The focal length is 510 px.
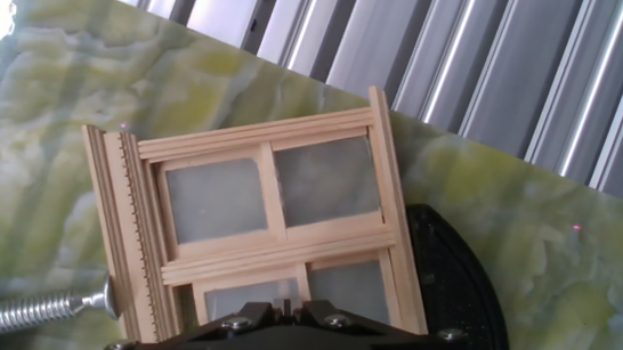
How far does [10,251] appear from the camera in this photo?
0.27m

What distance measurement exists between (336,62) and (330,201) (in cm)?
7.4

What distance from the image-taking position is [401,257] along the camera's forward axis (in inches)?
9.85

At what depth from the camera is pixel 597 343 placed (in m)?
0.29

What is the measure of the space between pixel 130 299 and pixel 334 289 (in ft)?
0.33

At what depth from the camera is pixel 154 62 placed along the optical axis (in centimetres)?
26.7

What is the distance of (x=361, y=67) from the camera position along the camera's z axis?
27.5cm

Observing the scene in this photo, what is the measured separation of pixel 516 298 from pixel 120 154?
8.63 inches

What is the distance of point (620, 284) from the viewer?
0.938ft

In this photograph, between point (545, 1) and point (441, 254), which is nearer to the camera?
point (441, 254)

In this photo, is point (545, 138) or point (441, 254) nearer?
point (441, 254)

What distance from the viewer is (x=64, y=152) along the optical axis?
0.27m

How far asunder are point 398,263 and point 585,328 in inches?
4.66

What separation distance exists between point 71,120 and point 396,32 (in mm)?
177

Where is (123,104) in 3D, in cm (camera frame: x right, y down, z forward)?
(-9.8, -3.7, 26.7)

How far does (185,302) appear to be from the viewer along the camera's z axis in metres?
0.27

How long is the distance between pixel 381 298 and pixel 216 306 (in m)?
0.09

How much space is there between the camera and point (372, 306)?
0.27m

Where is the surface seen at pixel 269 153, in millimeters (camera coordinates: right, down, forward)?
(-21, -11, 258)

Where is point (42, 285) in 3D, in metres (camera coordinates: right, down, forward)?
(-0.141, 0.058, 0.269)
